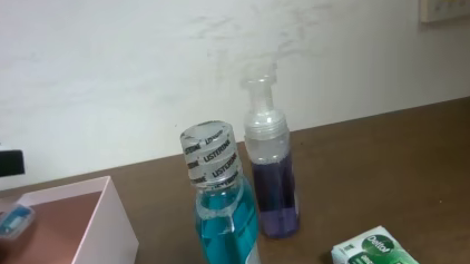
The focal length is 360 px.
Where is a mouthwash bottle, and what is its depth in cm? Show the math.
Pixel: (227, 220)
Edges: (203, 247), (256, 237)
Size in pixels = √((256 − 203)² + (247 − 237)²) = 54 px
Actual size ≈ 3.3 cm
Distance = focal length × actual size ÷ size in pixels = 360 × 3.3 ÷ 54 = 22.0 cm
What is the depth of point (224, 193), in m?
0.214
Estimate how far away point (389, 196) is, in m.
0.421
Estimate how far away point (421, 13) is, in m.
0.547
